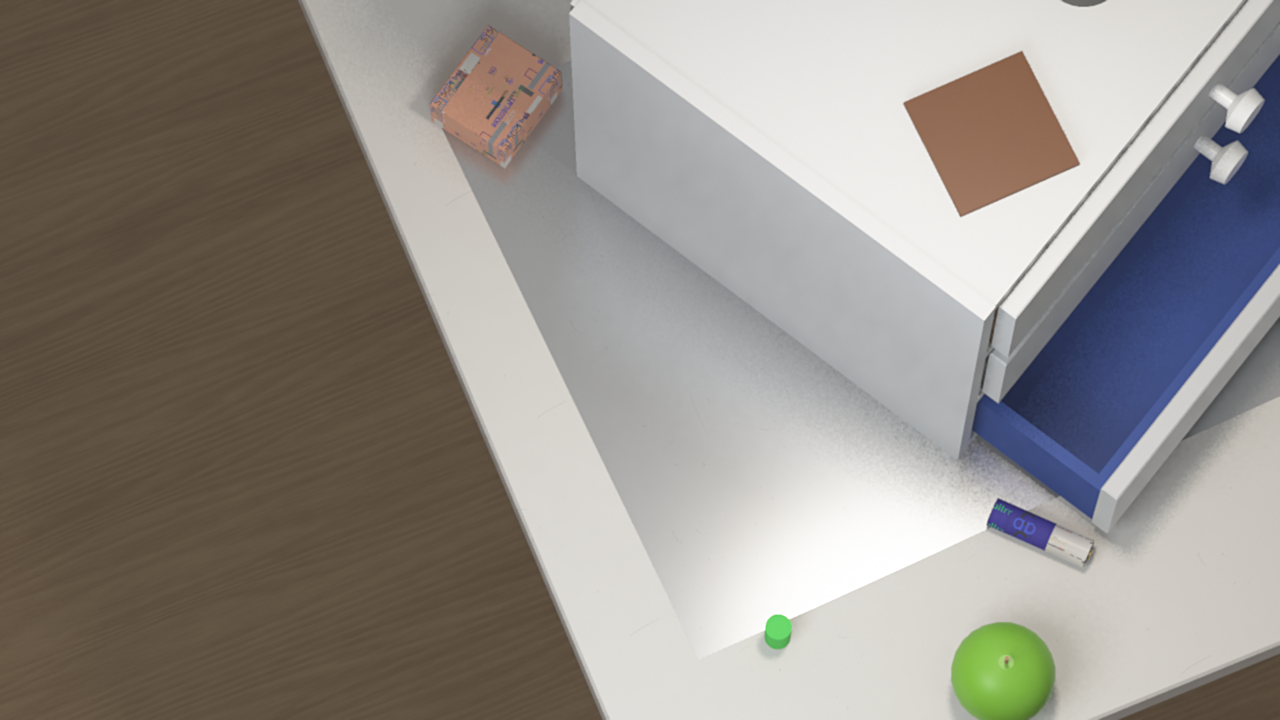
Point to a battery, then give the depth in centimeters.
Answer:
(1040, 532), 318.7 centimeters

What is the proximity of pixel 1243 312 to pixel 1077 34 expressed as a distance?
0.810 feet

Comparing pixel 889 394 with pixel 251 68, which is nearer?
pixel 889 394

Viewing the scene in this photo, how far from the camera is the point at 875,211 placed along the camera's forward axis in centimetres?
297.3

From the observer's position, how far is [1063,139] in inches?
117.33

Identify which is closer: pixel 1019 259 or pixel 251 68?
pixel 1019 259

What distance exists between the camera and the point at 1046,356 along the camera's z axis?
3.226 meters

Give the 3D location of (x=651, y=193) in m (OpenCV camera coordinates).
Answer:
(0.007, -0.102, 3.196)

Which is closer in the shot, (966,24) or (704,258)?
(966,24)

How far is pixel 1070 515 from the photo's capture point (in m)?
3.209

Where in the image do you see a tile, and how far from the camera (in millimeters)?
(991,134), 2981 millimeters

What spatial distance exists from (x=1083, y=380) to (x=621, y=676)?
0.340 m

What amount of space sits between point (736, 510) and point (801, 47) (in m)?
0.345

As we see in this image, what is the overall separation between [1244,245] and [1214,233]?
0.020 metres

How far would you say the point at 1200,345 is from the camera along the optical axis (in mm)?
3227

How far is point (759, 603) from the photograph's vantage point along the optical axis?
3.193 meters

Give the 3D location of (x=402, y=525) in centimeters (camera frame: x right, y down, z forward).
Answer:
(-18.3, 12.7, 400.5)

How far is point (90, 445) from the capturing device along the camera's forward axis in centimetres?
402.5

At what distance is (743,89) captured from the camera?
299.5cm
